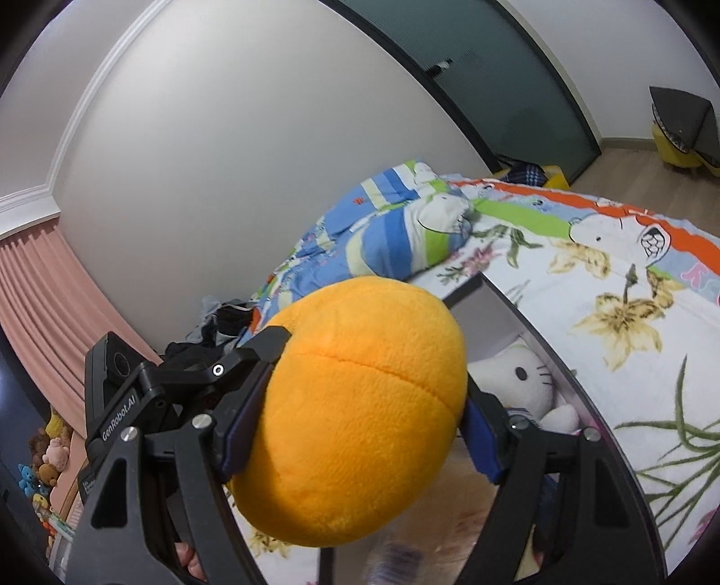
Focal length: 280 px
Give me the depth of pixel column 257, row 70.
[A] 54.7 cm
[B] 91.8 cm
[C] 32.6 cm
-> B
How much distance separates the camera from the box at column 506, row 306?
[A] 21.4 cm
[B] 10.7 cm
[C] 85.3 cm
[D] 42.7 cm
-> A
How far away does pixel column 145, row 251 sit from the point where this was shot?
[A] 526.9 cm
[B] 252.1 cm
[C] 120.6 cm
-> C
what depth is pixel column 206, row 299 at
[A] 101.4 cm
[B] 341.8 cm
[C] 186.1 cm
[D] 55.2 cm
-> A
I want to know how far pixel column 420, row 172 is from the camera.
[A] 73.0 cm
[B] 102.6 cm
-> B
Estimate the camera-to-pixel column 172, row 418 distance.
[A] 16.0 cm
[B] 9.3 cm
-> B
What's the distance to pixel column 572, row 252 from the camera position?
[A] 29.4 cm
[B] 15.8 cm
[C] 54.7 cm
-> A
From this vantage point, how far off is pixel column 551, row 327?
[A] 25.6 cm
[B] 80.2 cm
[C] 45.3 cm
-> A
